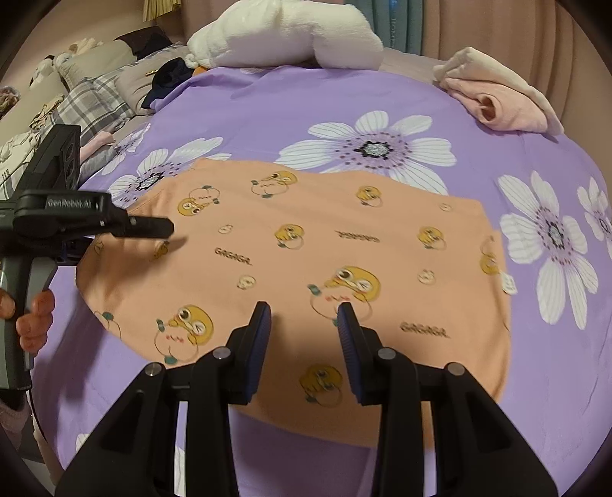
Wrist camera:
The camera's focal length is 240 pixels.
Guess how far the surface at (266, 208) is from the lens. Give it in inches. 8.3 in
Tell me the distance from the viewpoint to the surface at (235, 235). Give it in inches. 7.7 in
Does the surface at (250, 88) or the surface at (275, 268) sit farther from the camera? the surface at (250, 88)
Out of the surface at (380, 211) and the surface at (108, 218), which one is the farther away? the surface at (380, 211)
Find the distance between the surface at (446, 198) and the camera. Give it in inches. 8.1 in
